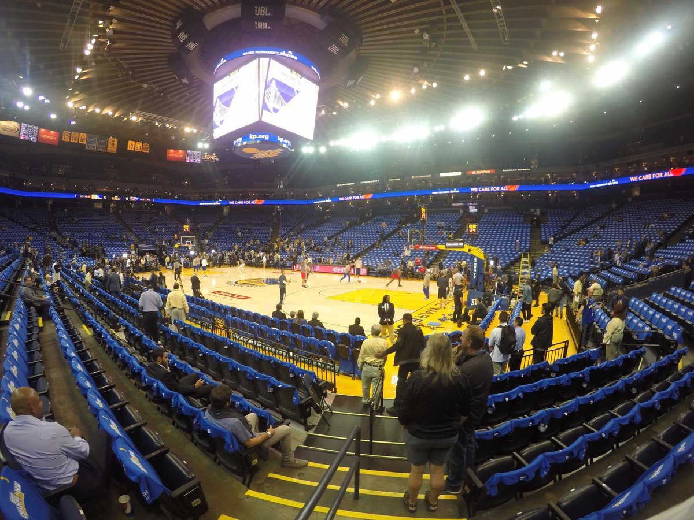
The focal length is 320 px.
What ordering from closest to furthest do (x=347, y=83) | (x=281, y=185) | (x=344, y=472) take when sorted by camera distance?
(x=344, y=472) → (x=347, y=83) → (x=281, y=185)

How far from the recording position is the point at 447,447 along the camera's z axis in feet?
8.39

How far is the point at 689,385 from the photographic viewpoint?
4633mm

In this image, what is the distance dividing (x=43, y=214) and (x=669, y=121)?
185 ft

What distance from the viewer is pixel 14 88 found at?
1552cm

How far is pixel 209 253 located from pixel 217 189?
1427cm

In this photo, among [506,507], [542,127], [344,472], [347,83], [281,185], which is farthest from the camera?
[281,185]

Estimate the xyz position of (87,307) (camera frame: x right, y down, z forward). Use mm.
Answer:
(-9531, 1732, 11922)

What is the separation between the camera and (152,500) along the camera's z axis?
233 centimetres

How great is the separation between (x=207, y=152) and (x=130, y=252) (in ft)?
53.8

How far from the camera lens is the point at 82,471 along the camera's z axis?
259 cm

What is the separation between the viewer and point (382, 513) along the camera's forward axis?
2869 millimetres

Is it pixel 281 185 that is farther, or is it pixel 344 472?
pixel 281 185

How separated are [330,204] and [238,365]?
3834 cm

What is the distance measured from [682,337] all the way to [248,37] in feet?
54.7

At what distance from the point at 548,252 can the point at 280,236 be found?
28325 millimetres

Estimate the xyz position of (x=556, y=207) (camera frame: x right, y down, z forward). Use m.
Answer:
(18.96, -4.73, 29.34)

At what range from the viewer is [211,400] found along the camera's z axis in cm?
327

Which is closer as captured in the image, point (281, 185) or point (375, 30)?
point (375, 30)

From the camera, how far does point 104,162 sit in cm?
3922

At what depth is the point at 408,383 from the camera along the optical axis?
101 inches

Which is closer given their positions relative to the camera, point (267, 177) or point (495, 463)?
point (495, 463)

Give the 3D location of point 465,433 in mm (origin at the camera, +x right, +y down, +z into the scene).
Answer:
(1044, 1526, 2850)
